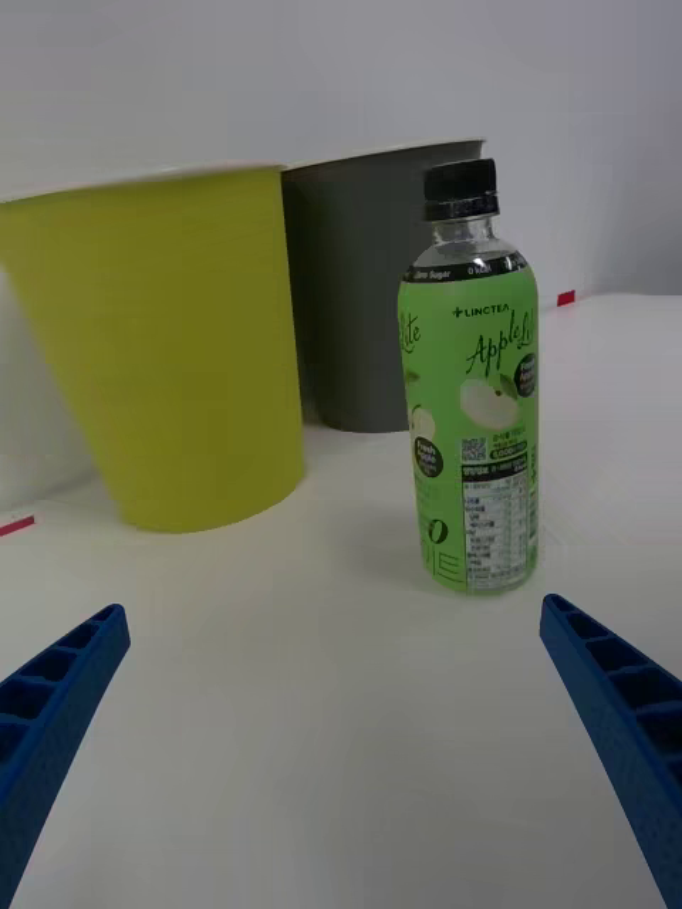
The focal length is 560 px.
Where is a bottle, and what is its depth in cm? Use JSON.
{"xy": [468, 320], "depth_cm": 23.2}
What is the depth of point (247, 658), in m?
0.279
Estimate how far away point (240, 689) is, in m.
0.260
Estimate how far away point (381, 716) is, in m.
0.233
